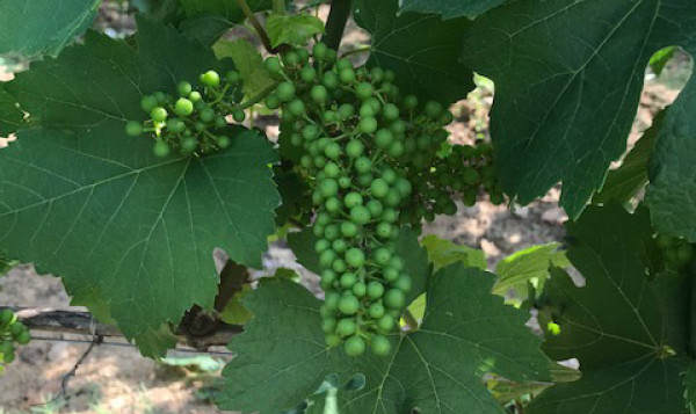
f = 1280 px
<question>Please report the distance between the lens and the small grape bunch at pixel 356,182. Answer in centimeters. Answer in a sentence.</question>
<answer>I'd say 53.2 cm.</answer>
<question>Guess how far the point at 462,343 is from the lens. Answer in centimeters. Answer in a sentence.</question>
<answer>It's roughly 59.8 cm from the lens.</answer>
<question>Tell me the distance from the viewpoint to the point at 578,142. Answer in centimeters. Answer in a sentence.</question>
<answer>It's roughly 53.9 cm from the lens.</answer>
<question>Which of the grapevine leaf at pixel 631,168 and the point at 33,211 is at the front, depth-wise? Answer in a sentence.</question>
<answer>That's the point at 33,211.</answer>
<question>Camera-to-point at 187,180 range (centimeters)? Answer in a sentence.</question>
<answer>Its depth is about 58.2 cm.</answer>
